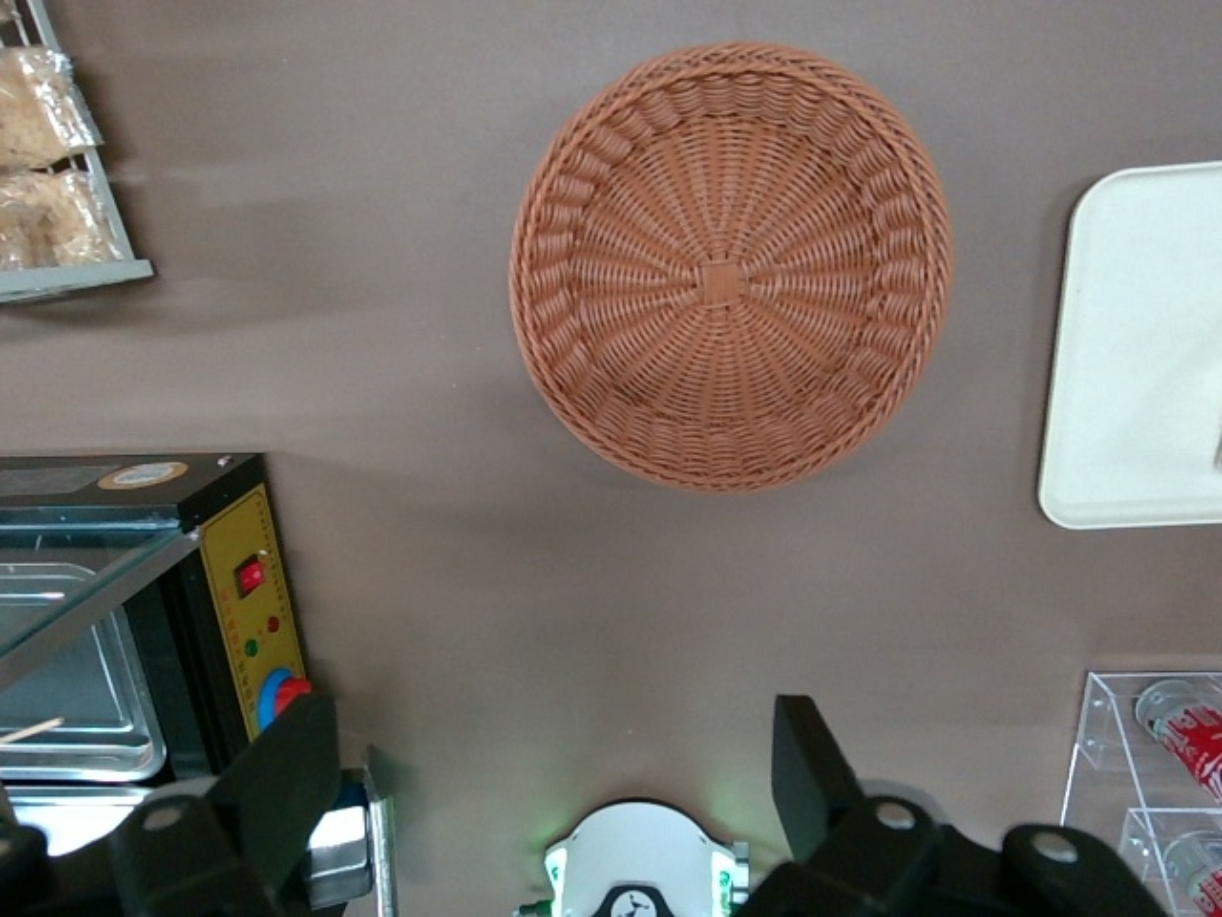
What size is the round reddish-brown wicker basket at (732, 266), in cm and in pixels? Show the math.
Physical size ≈ 29.0 cm
Opposite edges: (730, 44), (730, 490)
Apparent size = 490 - 44 = 446 px
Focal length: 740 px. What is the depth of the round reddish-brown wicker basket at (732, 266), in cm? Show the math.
Distance = focal length × physical size / apparent size = 740 × 29.0 / 446 = 48.1 cm
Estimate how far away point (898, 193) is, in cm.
48.4
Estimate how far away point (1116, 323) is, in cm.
53.8
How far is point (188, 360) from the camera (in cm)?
59.5
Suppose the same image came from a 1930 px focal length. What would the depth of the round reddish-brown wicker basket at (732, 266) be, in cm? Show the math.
Distance = focal length × physical size / apparent size = 1930 × 29.0 / 446 = 125.5 cm
